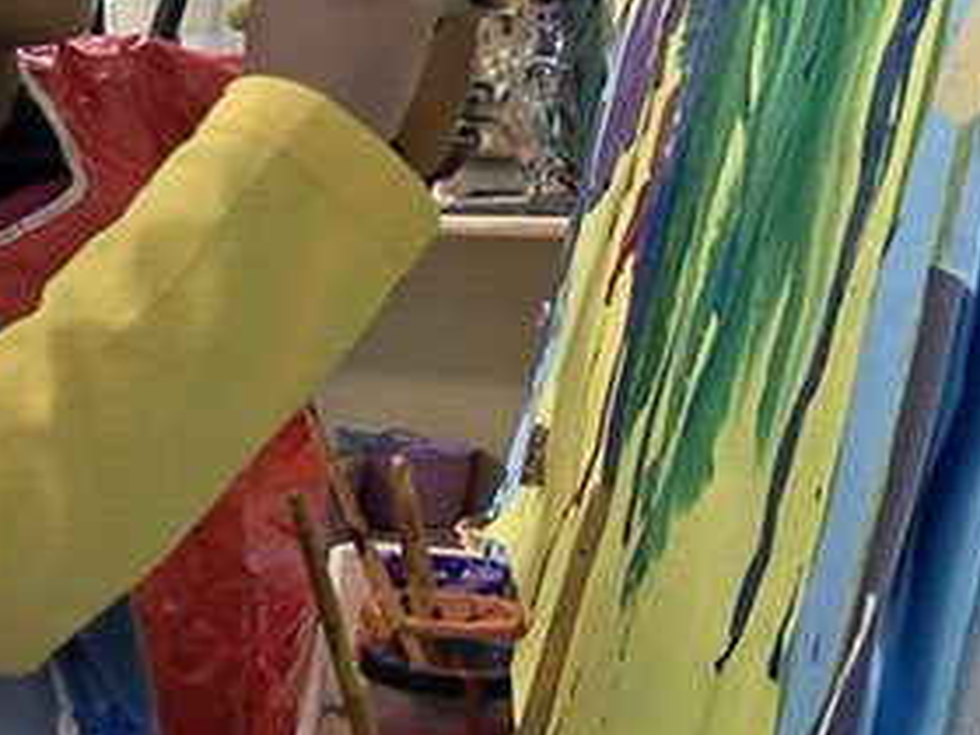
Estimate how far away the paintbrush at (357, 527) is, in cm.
92.6
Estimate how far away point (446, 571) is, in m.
1.094
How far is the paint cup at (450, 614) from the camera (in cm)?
92.4
